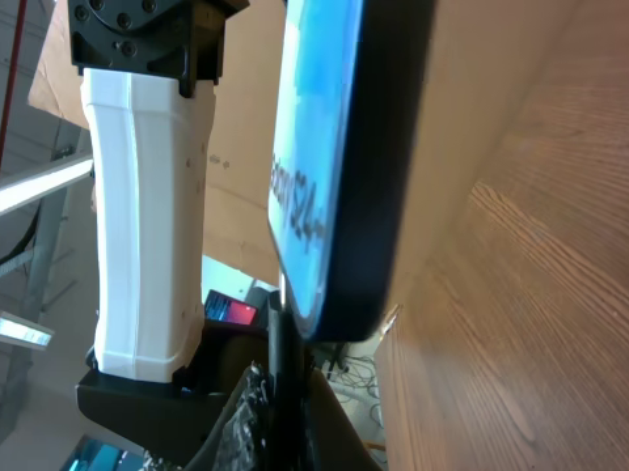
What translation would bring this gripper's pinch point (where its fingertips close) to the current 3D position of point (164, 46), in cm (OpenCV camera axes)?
(-6.8, -12.6, 10.7)

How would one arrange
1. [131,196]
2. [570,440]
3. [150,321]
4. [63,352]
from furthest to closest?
[63,352]
[570,440]
[150,321]
[131,196]

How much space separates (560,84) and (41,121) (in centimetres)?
405.4

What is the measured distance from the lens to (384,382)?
80.8 centimetres

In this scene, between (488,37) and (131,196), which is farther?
(488,37)

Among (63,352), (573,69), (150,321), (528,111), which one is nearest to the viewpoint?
(150,321)

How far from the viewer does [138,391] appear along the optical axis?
10.15 inches

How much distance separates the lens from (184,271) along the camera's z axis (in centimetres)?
25.2

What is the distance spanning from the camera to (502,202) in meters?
0.682

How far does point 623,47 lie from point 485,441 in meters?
0.523

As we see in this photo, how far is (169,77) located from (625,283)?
423mm

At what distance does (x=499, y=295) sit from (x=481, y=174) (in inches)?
11.87

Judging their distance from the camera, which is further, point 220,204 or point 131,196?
point 220,204

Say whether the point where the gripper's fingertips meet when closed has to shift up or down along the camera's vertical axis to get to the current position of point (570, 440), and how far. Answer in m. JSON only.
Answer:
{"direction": "down", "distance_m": 0.146}

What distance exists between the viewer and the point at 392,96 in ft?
0.138

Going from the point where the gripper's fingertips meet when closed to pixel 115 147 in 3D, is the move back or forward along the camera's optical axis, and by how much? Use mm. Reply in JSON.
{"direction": "forward", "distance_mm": 125}

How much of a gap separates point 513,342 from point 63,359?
5.106 metres

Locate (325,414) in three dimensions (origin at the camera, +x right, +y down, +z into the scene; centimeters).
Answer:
(0.2, 2.9, 6.9)

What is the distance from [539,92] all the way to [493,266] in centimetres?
32.9

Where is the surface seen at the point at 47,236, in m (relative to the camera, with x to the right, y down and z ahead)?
(-2.595, 0.007, 4.004)

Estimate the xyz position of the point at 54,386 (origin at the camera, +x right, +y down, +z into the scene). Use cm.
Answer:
(-285.6, 166.3, 451.7)

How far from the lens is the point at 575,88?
0.626 m

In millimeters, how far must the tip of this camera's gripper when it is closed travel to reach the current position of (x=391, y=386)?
733

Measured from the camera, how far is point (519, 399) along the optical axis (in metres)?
0.461

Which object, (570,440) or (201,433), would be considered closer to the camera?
(201,433)

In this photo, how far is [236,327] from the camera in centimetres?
33.2

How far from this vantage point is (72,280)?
169.86 inches
